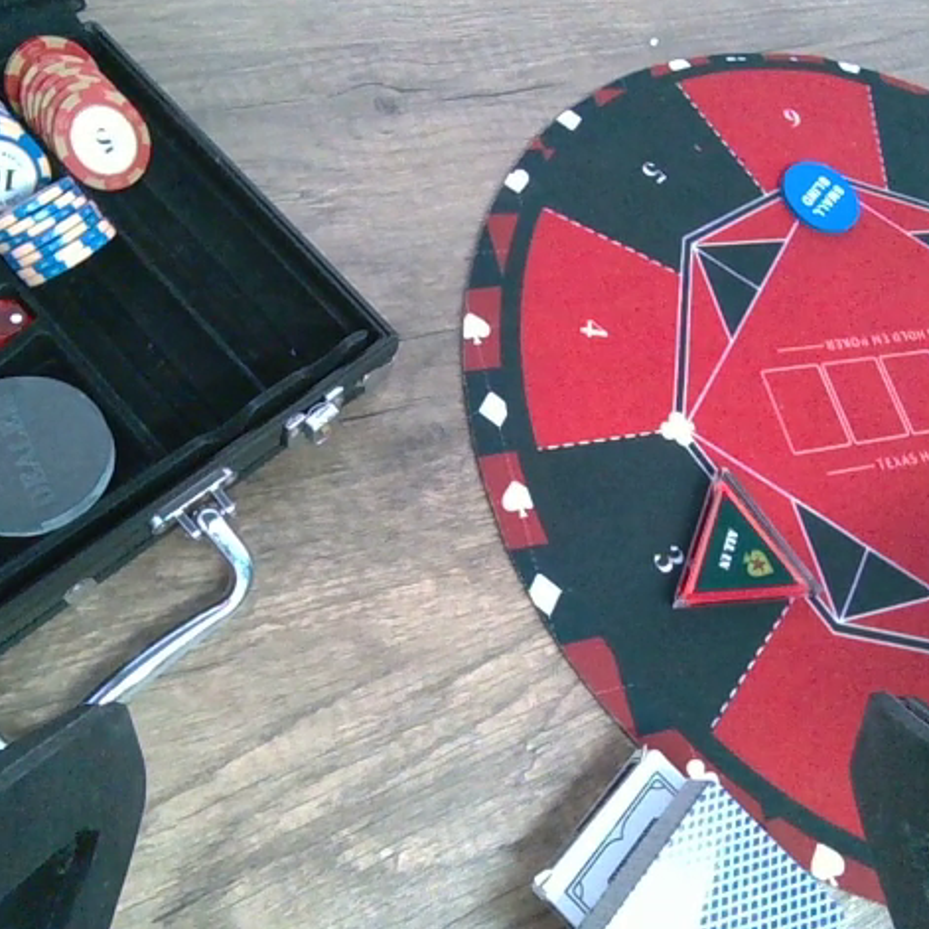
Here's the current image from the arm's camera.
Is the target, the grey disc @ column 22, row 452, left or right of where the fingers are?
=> Left.
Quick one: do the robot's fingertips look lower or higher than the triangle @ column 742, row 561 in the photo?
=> Lower.
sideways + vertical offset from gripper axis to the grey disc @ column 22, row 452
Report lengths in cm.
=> 17.1 cm to the left and 4.1 cm down.
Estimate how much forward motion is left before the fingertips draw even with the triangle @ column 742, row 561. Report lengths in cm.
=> 21.7 cm.
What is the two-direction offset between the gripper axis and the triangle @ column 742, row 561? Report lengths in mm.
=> 108 mm to the right and 109 mm down.
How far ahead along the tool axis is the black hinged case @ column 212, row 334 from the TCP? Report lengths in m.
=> 0.228 m.
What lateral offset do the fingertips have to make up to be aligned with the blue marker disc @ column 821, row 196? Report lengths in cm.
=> 18.8 cm to the right.
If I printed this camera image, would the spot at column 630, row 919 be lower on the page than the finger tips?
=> Yep.
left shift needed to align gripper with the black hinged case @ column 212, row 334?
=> Yep.
